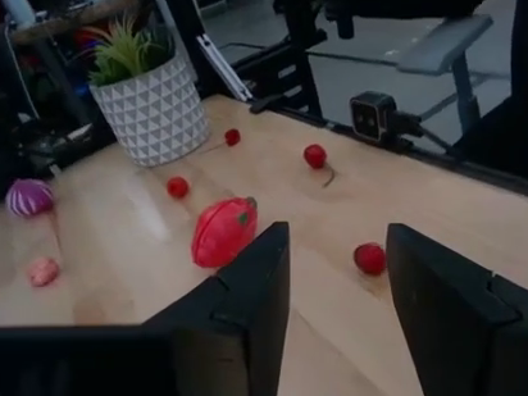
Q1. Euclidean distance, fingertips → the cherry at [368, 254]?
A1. My estimate: 8.2 in.

